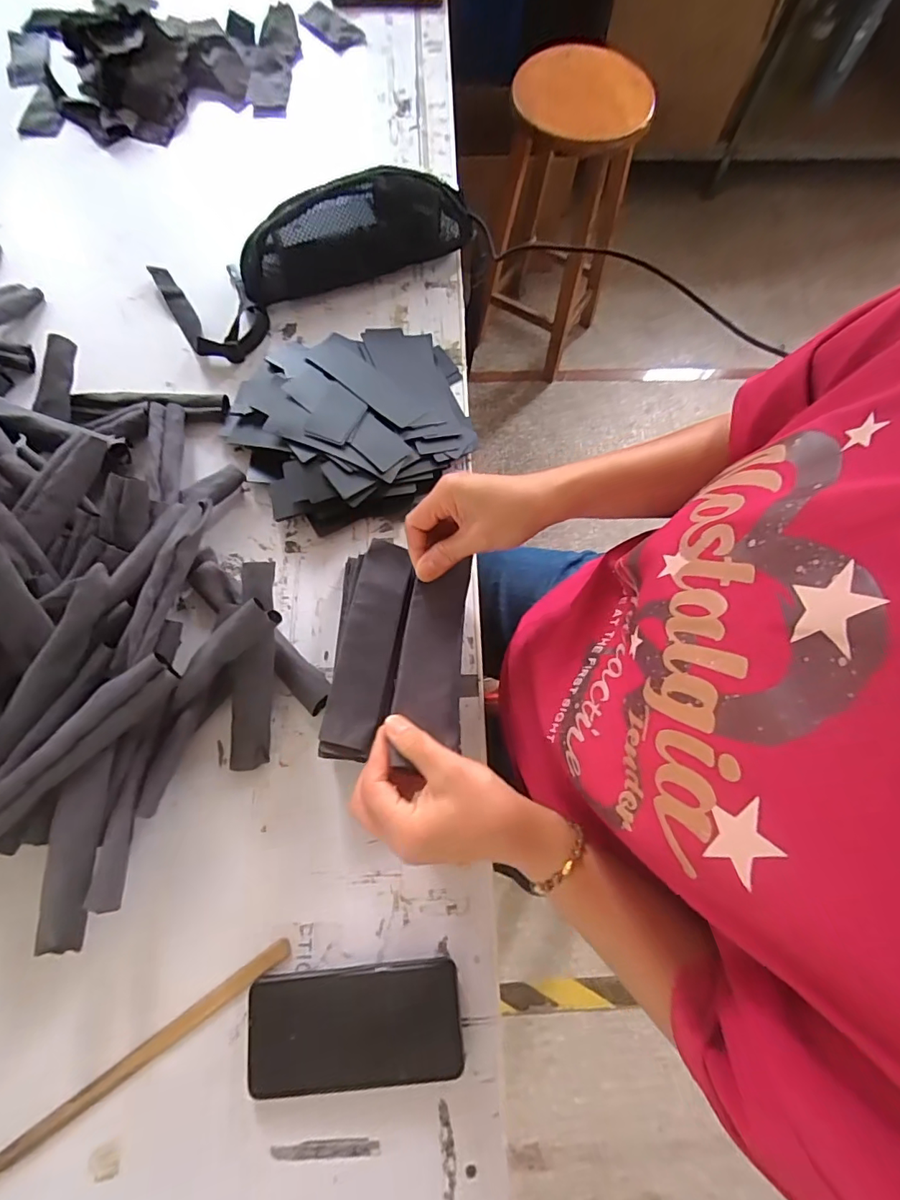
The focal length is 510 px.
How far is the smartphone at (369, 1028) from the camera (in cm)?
39.9
